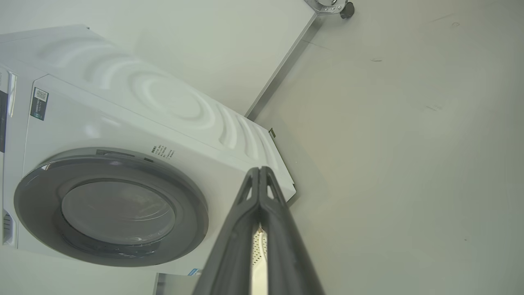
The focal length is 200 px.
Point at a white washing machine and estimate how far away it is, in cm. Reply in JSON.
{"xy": [129, 154], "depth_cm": 43.3}
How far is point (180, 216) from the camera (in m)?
0.565
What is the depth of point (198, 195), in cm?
52.0
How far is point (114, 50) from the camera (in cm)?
59.9
